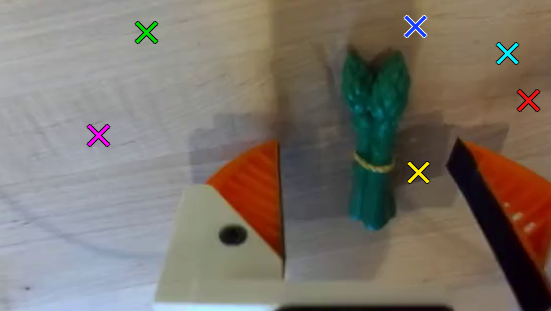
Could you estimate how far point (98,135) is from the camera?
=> About 14.0 centimetres
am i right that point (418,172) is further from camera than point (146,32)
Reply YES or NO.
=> YES
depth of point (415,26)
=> About 12.7 centimetres
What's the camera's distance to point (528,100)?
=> About 14.5 centimetres
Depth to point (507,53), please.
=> About 13.4 centimetres
